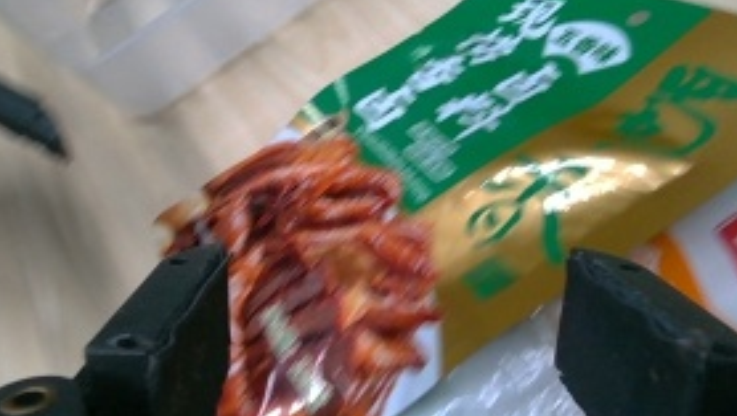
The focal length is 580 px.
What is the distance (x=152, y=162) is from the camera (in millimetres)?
294

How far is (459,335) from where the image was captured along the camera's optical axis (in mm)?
171

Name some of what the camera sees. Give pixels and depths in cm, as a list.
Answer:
- pouch (467,162): 21.0 cm

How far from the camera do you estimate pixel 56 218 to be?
29.4 cm

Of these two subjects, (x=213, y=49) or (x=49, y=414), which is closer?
(x=49, y=414)

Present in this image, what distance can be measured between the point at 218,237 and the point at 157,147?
0.283 feet

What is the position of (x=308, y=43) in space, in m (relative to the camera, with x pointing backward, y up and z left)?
(-0.306, 0.086, 0.032)

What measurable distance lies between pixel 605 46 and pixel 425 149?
8.0 centimetres

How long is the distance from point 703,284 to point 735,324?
15mm

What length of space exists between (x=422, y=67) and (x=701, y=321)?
20.5 centimetres

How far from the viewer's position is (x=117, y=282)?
0.262 metres

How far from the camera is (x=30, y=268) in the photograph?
281 millimetres

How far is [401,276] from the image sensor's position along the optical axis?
7.48 inches

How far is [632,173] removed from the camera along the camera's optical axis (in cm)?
18.6

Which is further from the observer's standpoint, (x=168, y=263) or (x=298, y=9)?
(x=298, y=9)

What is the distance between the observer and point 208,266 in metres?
0.088

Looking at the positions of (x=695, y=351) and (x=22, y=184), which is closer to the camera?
(x=695, y=351)

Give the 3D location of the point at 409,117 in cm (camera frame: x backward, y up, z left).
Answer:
(-24.2, 3.7, -1.7)
